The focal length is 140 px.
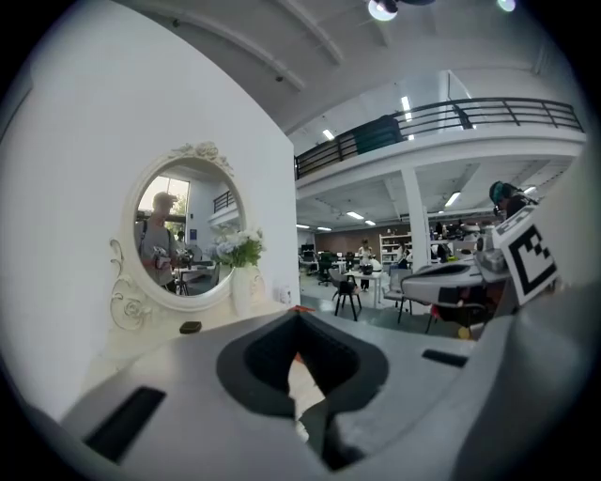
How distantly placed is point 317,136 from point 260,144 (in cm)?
433.4

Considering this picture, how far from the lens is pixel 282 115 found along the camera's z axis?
340.4cm

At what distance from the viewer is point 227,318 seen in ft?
1.680

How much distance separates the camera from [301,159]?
3491 millimetres

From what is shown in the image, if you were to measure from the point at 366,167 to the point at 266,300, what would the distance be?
275.9 cm

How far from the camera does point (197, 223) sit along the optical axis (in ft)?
1.737

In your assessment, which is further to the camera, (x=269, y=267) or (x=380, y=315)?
(x=380, y=315)

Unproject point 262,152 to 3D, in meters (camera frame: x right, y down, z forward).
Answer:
(-0.226, -0.550, 0.796)

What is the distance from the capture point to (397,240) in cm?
449.1

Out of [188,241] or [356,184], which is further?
[356,184]

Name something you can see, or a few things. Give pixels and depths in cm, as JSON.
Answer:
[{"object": "compact", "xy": [191, 327], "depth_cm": 37.1}]

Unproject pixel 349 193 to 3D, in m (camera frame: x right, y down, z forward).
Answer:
(1.311, -1.180, 3.413)

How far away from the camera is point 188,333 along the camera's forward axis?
35.6cm

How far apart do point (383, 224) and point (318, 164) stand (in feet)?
11.228

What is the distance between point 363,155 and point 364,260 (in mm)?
2288

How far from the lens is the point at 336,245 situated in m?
5.261

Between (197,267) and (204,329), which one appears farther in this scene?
(197,267)

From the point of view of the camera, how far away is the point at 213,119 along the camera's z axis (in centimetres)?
51.3
